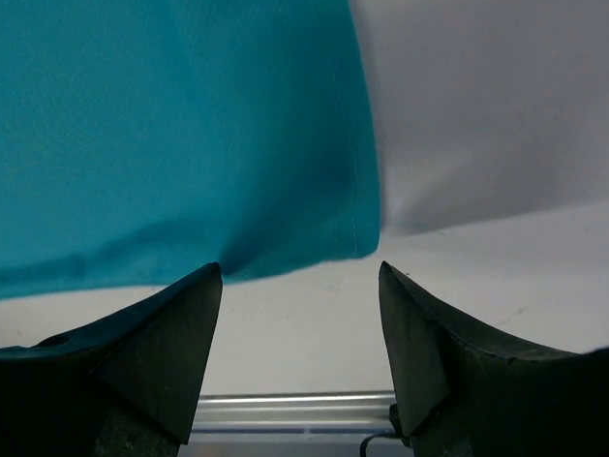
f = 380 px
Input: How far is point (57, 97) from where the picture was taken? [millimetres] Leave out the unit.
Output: 134
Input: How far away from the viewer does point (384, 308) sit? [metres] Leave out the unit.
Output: 0.136
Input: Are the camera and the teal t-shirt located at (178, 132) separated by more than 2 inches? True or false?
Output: True.
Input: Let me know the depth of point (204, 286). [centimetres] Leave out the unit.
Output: 12.8
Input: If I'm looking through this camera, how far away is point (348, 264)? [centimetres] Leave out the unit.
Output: 17.6
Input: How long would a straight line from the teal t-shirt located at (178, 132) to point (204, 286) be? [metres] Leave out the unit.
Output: 0.056
